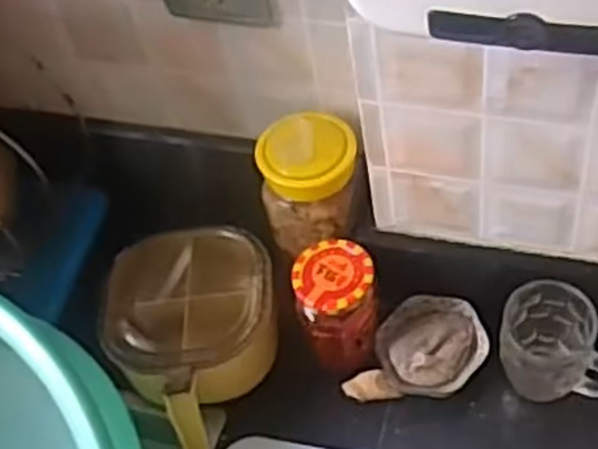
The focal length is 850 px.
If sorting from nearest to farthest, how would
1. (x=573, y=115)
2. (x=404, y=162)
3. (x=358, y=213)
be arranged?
1. (x=573, y=115)
2. (x=404, y=162)
3. (x=358, y=213)

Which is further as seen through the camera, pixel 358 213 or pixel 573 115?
pixel 358 213

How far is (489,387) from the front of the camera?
2.417ft

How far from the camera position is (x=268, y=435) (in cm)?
73.8

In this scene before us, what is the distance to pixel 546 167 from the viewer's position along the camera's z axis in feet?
1.940

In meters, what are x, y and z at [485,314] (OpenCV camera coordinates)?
(0.166, 0.079, 0.738)

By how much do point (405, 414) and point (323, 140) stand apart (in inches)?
9.56

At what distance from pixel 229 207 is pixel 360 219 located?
0.945 feet

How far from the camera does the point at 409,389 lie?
2.388ft

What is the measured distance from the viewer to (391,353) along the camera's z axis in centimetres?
73.6

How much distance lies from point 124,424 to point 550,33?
1.466 ft

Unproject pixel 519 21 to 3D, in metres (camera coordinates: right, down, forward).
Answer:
(0.110, -0.100, 0.406)

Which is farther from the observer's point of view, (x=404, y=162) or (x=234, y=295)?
(x=234, y=295)

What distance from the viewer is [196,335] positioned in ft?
2.366

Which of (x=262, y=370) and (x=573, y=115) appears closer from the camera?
(x=573, y=115)

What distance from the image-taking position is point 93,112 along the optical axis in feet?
2.762

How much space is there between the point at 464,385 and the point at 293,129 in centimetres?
25.8

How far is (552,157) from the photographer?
0.580 metres

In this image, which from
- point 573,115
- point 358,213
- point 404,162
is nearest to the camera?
point 573,115

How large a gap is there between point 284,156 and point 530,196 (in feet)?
0.662

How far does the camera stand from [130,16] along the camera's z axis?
72.4 centimetres

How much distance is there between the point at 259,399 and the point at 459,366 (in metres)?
0.175

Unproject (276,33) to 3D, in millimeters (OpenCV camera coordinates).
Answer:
(-17, -155, 690)
